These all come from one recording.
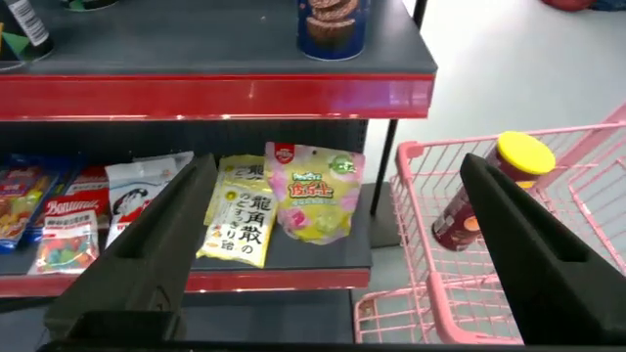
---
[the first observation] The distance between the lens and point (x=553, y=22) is 247.2 centimeters.
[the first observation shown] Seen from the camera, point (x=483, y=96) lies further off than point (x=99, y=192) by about 120.2 centimeters.
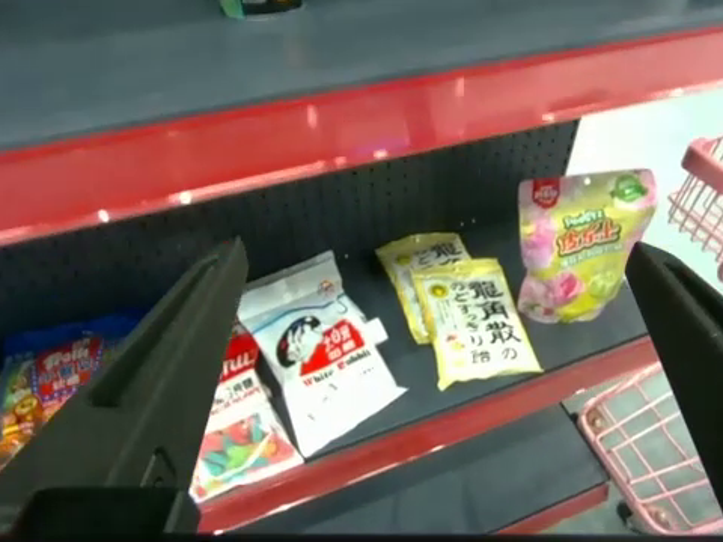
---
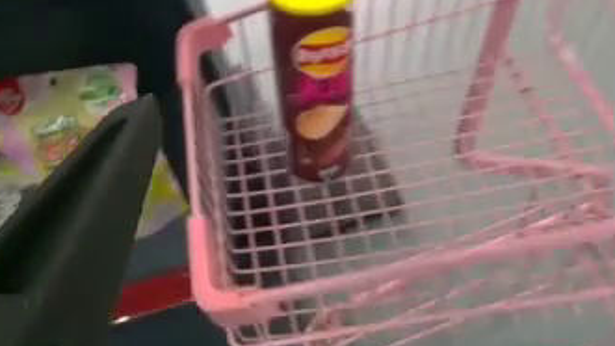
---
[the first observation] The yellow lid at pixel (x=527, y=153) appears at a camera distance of 39.0 centimeters.
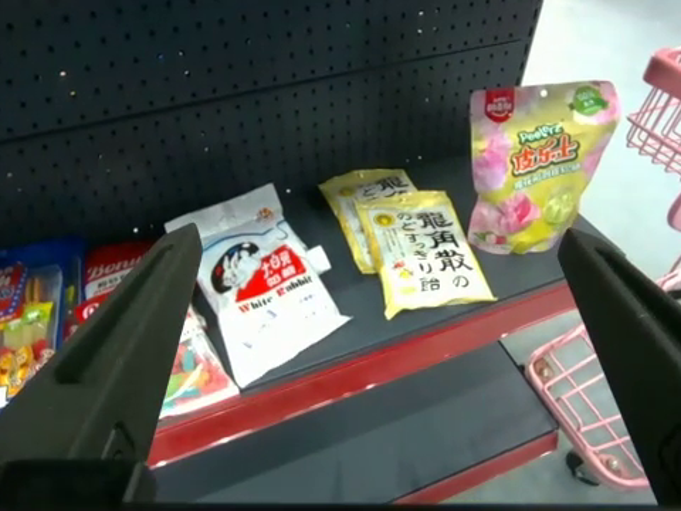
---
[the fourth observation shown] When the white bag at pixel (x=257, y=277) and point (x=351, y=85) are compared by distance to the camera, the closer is the white bag at pixel (x=257, y=277).
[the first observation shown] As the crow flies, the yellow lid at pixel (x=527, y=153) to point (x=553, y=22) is 284.0 centimeters.
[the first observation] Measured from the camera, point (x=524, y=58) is 212.6 centimeters away.
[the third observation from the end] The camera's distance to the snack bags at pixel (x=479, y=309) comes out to 63.9 centimeters.
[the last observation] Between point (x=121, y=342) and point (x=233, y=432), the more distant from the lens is point (x=233, y=432).
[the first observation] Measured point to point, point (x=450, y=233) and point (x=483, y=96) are 165.7 centimeters apart.
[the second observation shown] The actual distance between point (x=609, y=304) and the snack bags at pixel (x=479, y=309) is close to 18.9 centimeters.
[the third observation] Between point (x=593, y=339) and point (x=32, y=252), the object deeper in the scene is point (x=593, y=339).
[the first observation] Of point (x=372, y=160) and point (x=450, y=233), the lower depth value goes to point (x=450, y=233).
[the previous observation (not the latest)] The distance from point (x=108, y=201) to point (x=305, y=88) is 39.9 centimeters.
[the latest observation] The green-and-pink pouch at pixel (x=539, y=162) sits 52.7 centimeters from the camera.
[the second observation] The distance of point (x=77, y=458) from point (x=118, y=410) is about 1.0 centimeters.
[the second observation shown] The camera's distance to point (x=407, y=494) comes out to 87.6 centimeters.
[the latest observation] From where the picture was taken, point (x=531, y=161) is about 52.6 centimeters away.
